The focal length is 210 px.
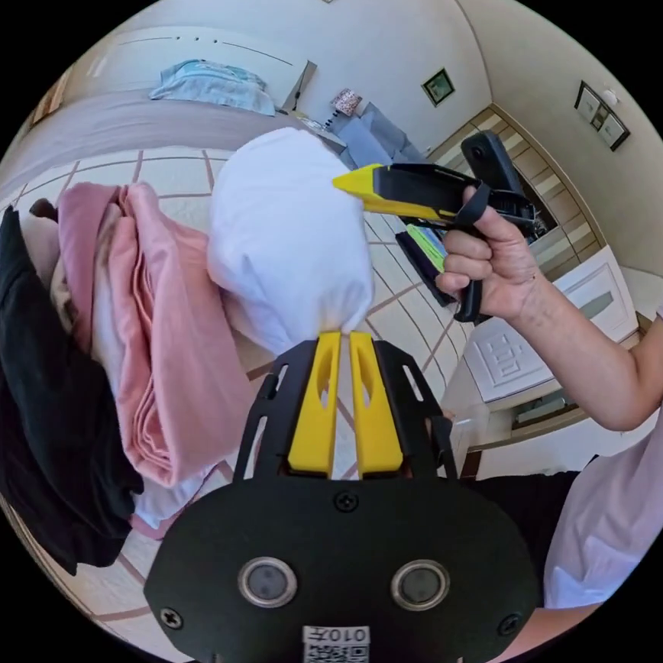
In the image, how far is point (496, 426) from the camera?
1.94 m

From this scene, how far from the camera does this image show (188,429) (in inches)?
3.78

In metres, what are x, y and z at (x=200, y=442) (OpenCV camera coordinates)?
(-0.078, 0.065, 0.103)

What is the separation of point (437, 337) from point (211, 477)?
63.0 cm

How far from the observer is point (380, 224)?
29.88 inches

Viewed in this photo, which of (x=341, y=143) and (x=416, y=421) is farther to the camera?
(x=341, y=143)

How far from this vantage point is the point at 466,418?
161.3cm

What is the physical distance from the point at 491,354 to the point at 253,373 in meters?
2.45

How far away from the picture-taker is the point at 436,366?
0.53 metres

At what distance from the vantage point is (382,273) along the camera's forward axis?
573mm

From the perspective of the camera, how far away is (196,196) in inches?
12.61

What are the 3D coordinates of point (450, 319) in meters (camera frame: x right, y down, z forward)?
(0.444, -0.046, 0.728)

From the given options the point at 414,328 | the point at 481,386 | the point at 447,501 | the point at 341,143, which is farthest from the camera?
the point at 481,386

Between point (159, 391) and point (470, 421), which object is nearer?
point (159, 391)

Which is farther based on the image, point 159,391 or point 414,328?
point 414,328

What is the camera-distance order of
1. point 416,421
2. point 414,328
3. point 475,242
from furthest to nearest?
1. point 414,328
2. point 475,242
3. point 416,421

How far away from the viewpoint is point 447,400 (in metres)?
1.56

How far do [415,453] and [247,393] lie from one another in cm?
16.1

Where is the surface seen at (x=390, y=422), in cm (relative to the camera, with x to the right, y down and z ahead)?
(2.2, 3.3, 7.2)

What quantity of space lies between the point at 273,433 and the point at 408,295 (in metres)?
0.61

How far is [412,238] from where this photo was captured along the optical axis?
0.74 meters

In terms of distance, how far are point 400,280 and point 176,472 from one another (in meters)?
0.66

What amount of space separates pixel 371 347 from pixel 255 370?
19.3 centimetres
